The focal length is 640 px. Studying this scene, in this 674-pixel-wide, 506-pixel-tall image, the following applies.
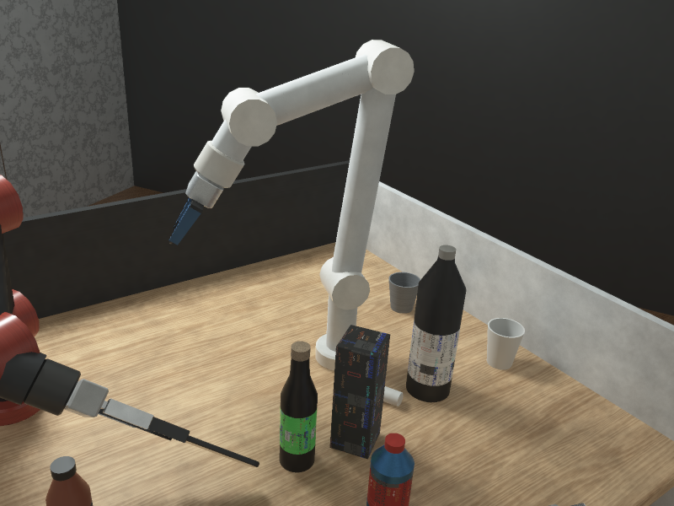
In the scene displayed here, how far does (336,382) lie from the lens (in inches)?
41.52

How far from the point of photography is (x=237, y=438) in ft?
3.698

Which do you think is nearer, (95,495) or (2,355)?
(2,355)

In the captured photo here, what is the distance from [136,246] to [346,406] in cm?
70.9

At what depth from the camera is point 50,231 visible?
1.372 m

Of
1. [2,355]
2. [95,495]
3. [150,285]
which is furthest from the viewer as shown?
[150,285]

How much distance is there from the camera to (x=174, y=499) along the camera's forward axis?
1.000 meters

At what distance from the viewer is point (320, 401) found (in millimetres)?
1231

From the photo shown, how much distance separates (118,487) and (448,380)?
61.8 cm

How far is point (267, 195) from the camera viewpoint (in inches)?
65.65

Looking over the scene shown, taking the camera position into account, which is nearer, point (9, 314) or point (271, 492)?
point (9, 314)

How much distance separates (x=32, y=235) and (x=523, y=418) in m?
1.067

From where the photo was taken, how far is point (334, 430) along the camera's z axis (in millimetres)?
1099

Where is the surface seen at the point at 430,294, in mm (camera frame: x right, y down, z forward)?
(167, 75, 1150)

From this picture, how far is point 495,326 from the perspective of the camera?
1.372 m

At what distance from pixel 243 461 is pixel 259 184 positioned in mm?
841

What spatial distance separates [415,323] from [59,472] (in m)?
0.652

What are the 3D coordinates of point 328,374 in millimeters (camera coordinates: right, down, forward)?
(-16, 247, 1308)

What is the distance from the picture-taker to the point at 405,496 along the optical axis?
38.07 inches

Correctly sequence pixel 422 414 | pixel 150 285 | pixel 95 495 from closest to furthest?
1. pixel 95 495
2. pixel 422 414
3. pixel 150 285

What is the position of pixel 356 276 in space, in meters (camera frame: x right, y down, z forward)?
(0.038, 0.045, 1.231)

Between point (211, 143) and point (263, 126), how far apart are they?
0.316 ft
